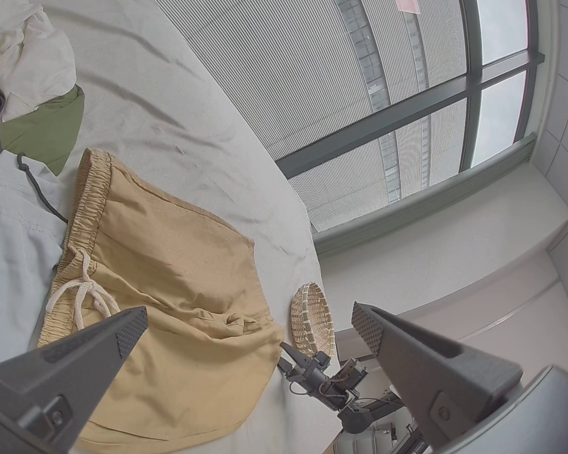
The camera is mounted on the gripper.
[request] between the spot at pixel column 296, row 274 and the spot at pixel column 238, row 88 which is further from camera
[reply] the spot at pixel column 238, row 88
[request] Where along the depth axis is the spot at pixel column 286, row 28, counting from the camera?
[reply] around 86.0 cm
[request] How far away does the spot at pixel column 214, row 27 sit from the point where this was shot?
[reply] around 77.7 cm
